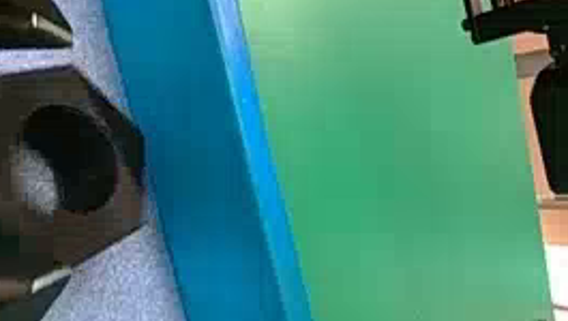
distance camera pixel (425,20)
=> About 22.9 in from the camera.
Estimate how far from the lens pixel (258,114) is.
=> Close to 9.3 in.
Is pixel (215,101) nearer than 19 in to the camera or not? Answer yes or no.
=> yes
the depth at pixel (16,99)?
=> The depth is 8.1 in.
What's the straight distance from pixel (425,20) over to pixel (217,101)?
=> ~17.0 in
